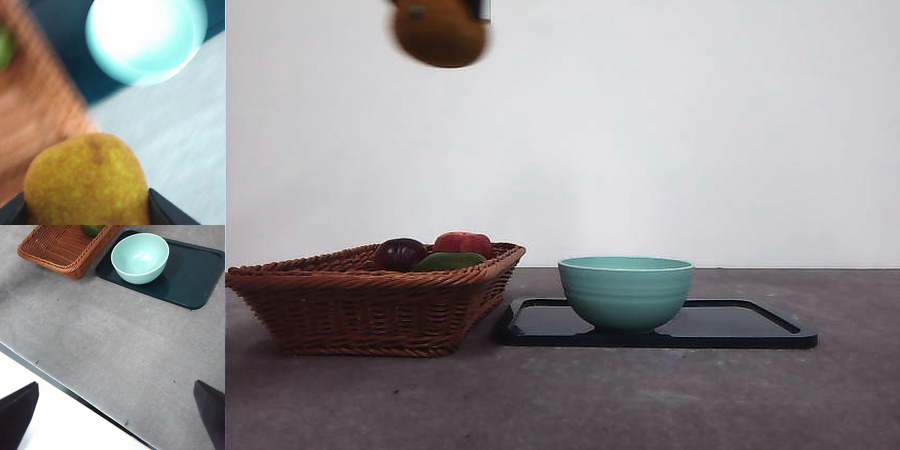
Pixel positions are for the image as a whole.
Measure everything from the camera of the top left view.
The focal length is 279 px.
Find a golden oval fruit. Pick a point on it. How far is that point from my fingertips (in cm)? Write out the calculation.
Where the fingertips would meet: at (91, 197), depth ~ 12.3 cm
Golden oval fruit: at (90, 207), depth ~ 10.6 cm
Forward = object depth - fingertip depth = 10.6 - 12.3 = -1.7 cm
Right of the fingertips ~ 0.0 cm
Down from the fingertips ~ 0.0 cm
Straight-line distance = sqrt(forward**2 + right**2 + down**2) = sqrt((-1.7)**2 + 0.0**2 + 0.0**2) = 1.7 cm
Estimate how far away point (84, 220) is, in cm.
10.6
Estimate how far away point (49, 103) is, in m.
0.344
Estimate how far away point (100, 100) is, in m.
0.358
